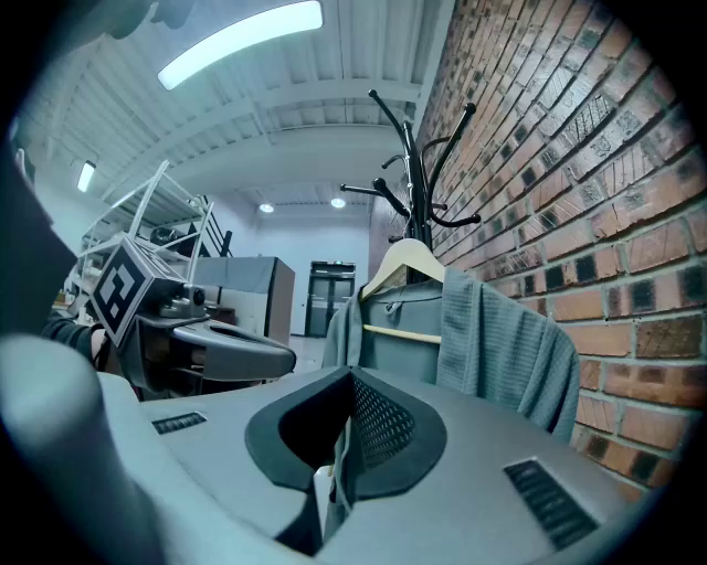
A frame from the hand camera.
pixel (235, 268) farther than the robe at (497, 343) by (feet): 8
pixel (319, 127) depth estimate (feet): 5
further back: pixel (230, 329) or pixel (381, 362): pixel (381, 362)
